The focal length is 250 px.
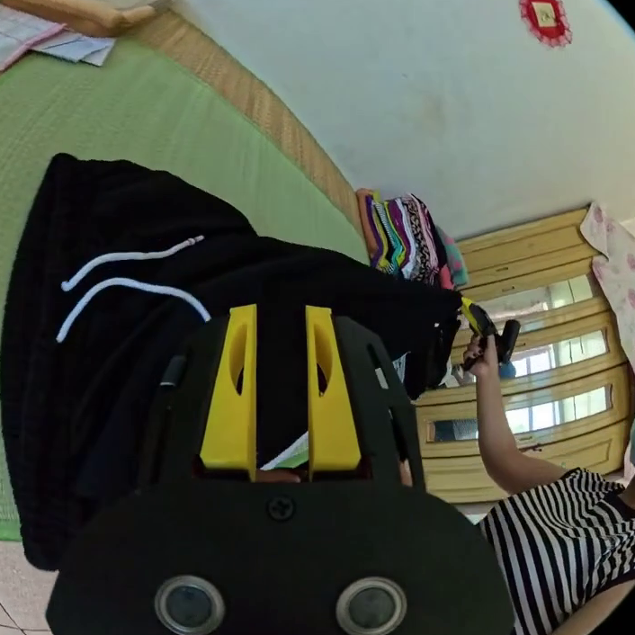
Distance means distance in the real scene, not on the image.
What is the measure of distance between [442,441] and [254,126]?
2452 mm

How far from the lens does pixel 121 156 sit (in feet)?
0.82

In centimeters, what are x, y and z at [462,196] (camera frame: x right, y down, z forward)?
(100.6, -80.5, 147.3)

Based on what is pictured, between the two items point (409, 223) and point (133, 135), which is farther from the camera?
point (409, 223)

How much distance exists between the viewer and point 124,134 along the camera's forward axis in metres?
0.25

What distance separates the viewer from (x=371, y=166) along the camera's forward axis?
1212mm

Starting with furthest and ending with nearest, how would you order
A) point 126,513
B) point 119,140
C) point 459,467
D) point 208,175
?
point 459,467 → point 208,175 → point 119,140 → point 126,513

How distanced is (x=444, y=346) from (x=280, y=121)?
149.8cm

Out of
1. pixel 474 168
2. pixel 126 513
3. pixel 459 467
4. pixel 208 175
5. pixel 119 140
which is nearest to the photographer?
pixel 126 513

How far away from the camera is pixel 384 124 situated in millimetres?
941

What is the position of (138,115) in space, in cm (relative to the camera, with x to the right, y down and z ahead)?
(-28.6, -34.4, 27.0)

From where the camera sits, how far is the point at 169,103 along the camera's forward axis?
12.94 inches

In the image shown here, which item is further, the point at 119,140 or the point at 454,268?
the point at 454,268

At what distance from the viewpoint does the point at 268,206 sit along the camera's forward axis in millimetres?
563

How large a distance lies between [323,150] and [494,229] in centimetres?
171.5

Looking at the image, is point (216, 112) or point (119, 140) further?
point (216, 112)

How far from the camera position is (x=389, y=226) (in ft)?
4.14

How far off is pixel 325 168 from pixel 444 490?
252.1 cm

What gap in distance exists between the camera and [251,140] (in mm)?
550

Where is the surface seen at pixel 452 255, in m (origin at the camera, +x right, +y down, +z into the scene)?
(0.925, -0.410, 1.577)

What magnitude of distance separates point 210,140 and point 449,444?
246.0cm

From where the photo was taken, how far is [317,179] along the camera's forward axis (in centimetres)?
88.9

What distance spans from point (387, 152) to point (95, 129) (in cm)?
126.3
